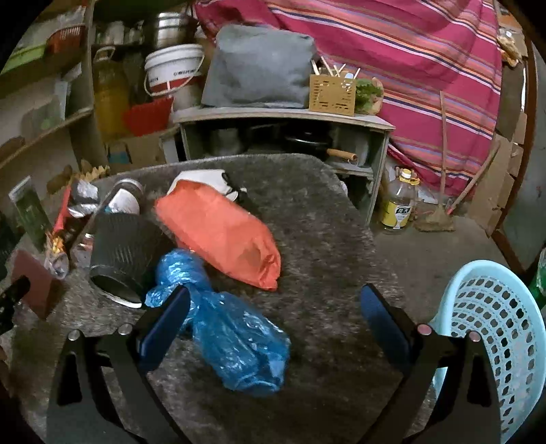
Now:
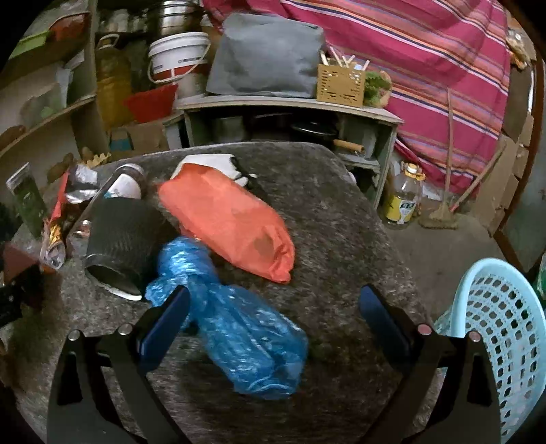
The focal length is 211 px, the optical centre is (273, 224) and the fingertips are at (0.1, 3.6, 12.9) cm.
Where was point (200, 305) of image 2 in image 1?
[194, 310]
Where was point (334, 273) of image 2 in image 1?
[320, 280]
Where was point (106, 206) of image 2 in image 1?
[107, 221]
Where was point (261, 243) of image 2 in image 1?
[250, 254]
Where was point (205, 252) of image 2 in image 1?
[199, 263]
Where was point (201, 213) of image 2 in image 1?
[195, 226]
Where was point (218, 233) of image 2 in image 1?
[211, 245]
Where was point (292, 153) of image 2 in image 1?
[283, 166]
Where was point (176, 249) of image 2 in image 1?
[172, 260]
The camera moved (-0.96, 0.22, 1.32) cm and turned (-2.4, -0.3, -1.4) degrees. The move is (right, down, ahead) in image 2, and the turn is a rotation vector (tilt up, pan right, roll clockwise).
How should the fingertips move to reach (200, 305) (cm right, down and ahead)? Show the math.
In image 1: (194, 310)
Lens distortion: too large to triangulate
Estimated depth ≈ 11.1 cm
Right of the camera ≈ -4.3 cm
Down from the camera ≈ 4.7 cm
Offset = (right, down, depth) − fingertips = (-4.3, 4.7, 11.1) − (0.1, 3.6, 12.9) = (-4.4, 1.1, -1.8) cm
Between the fingers? maybe
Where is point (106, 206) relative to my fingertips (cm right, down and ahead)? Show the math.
In image 1: (107, 221)
Lens distortion: too large to triangulate
Estimated depth ≈ 14.0 cm
Right of the camera ≈ -14.6 cm
Down from the camera ≈ -1.5 cm
Offset = (right, down, depth) − fingertips = (-14.6, -1.5, 14.0) − (0.1, 3.6, 12.9) = (-14.7, -5.1, 1.1) cm
Between the fingers? no
